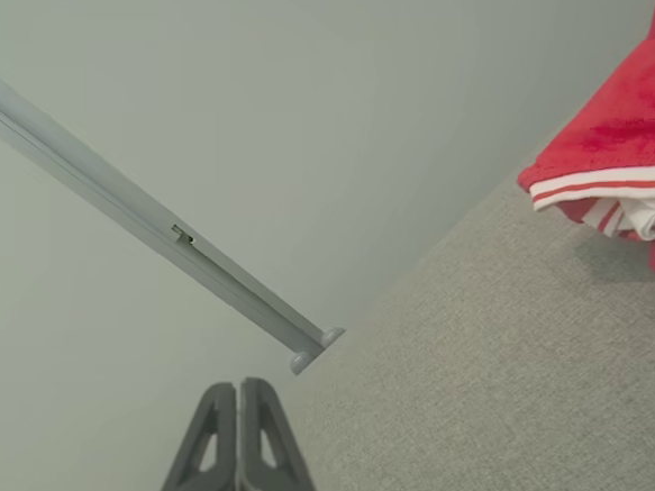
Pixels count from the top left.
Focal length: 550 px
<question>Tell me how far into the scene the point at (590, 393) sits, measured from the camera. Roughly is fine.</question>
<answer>The depth is 24 cm.</answer>
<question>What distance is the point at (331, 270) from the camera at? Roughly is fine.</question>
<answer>77 cm or so.</answer>
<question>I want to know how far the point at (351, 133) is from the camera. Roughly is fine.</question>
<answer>72 cm from the camera.</answer>
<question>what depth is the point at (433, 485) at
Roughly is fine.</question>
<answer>Maybe 26 cm.</answer>
